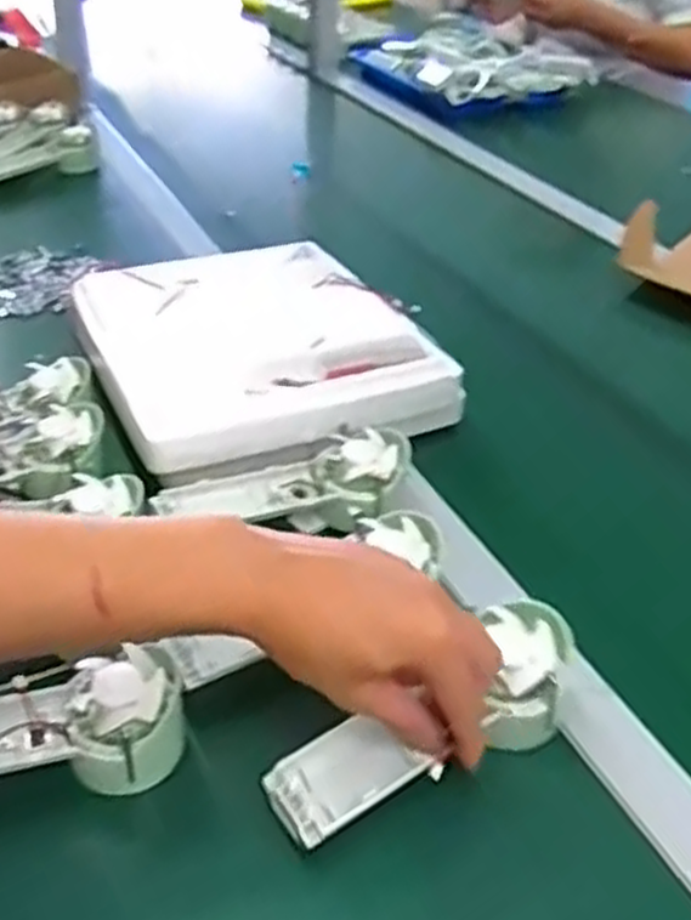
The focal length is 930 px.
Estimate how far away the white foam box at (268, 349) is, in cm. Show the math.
Endpoints: (125, 434), (462, 369)
Real size: about 28.1 cm
Apparent size = sqrt((462 - 125)^2 + (434 - 369)^2) = 343 px
Depth = focal length * real size / apparent size = 930 * 28.1 / 343 = 76.2 cm
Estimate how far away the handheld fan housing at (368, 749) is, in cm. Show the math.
Endpoints: (292, 840), (573, 633)
Real size: about 17.9 cm
Apparent size = sqrt((573 - 292)^2 + (840 - 633)^2) = 349 px
Depth = focal length * real size / apparent size = 930 * 17.9 / 349 = 47.7 cm
